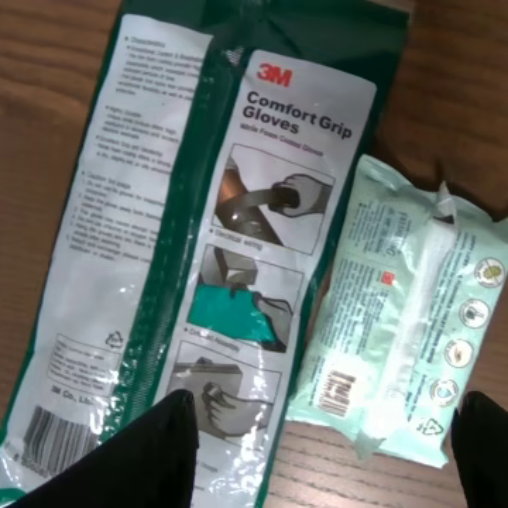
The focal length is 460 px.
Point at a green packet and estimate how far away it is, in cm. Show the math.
Location: (426, 253)
Endpoints: (356, 447), (445, 187)
Apparent size = sqrt((445 - 356)^2 + (447 - 187)^2) = 275 px
Real size ≈ 12.9 cm
Distance from the camera = focal length * real size / apparent size = 460 * 12.9 / 275 = 21.6 cm
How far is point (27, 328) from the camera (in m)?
0.235
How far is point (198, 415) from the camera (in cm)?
21.7
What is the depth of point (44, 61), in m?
0.231
